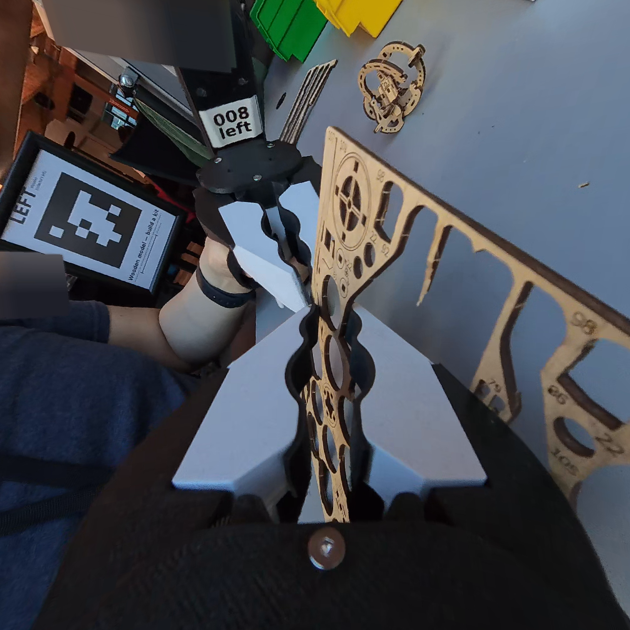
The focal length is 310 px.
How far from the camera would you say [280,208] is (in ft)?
0.664

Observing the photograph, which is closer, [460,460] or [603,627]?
[603,627]

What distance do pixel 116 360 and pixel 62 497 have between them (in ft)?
0.437

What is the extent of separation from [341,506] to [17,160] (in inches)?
34.28

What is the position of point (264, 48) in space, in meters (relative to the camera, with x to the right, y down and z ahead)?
(-0.124, -0.670, 0.837)

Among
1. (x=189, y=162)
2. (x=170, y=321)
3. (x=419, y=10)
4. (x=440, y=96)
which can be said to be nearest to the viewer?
(x=440, y=96)

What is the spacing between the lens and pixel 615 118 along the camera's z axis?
0.132 metres

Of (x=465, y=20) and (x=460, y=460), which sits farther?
(x=465, y=20)

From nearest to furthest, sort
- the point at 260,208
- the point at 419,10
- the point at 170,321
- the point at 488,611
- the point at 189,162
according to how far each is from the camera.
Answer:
the point at 488,611
the point at 260,208
the point at 419,10
the point at 170,321
the point at 189,162

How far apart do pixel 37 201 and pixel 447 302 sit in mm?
836

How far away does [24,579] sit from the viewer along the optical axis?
19.2cm

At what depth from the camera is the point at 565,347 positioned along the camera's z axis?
0.058 m

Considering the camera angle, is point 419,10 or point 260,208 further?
point 419,10

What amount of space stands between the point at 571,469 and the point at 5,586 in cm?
30.1

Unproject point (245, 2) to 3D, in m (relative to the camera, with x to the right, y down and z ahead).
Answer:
(-0.141, -0.651, 0.701)

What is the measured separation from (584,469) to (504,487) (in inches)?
0.60

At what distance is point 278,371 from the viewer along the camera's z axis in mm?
93

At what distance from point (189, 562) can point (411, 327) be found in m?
0.155

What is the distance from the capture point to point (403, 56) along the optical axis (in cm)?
30.2

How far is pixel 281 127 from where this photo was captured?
580mm

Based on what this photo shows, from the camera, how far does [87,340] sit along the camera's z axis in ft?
1.129

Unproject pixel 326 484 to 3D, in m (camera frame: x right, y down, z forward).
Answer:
(0.007, 0.095, 0.167)

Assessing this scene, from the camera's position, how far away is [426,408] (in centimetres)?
7.8
